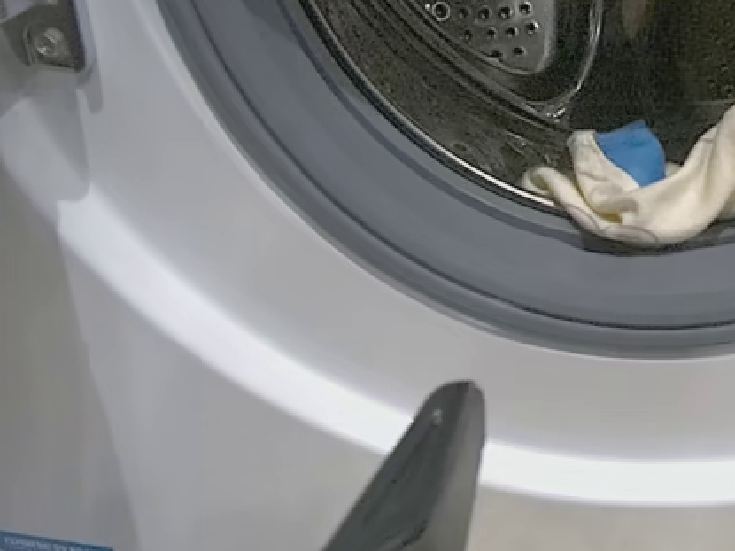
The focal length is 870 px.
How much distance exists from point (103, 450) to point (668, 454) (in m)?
0.261

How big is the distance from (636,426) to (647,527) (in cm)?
5.3

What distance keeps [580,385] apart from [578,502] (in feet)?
0.198

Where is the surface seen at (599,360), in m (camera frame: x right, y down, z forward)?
(0.096, 0.037, 0.361)

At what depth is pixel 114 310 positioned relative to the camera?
1.275ft

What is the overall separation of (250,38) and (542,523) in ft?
0.809

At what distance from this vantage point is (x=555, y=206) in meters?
0.404

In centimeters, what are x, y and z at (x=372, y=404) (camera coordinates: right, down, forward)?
(0.3, 5.9, 40.5)

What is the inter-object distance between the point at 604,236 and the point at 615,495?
12.0 centimetres

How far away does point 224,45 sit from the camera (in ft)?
1.067

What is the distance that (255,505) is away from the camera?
1.468ft

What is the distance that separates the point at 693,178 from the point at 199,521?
29.4 cm

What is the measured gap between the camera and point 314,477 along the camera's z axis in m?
0.424

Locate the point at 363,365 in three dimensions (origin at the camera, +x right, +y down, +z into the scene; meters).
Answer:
(-0.001, 0.040, 0.396)

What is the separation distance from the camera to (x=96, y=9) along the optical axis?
0.327m

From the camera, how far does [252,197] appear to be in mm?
361

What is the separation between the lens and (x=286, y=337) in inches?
15.59

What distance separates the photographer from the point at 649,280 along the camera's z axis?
34.8 cm
